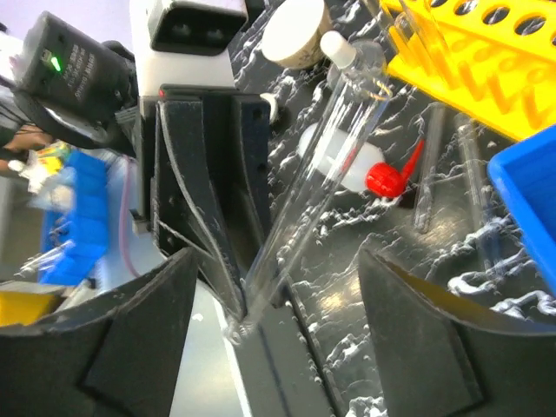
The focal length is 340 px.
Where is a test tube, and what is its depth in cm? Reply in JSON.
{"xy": [421, 217], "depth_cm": 37.3}
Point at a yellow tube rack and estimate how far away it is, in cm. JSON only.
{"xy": [493, 73], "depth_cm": 29.8}
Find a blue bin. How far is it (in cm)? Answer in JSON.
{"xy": [522, 171], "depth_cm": 27.6}
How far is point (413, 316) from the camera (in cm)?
8.8
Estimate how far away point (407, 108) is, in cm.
42.4
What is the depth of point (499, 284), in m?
0.313
